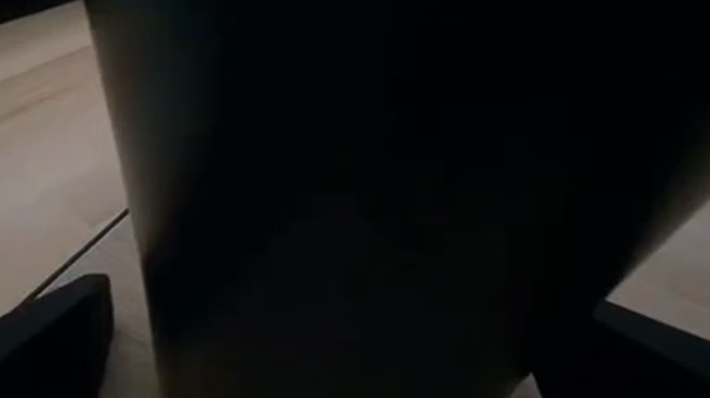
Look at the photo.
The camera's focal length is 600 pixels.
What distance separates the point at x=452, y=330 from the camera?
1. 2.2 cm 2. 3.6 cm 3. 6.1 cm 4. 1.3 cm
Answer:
3.
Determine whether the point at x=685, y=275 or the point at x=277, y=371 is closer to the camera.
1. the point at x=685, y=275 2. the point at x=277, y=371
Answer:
2.
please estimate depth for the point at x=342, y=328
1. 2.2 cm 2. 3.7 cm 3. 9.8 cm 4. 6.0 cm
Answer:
4.
